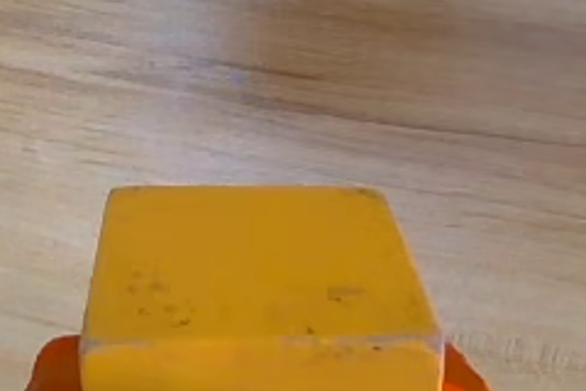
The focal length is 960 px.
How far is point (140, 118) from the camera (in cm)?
22.1
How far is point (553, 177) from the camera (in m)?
0.214
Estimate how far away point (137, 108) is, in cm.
22.0
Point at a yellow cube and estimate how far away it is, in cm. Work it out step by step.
Location: (262, 350)
Opposite edges: (84, 389), (438, 389)
Apparent size = 438 − 84 = 354 px
True size ≈ 4.1 cm
Depth = focal length × true size ÷ apparent size = 960 × 4.1 ÷ 354 = 11.1 cm
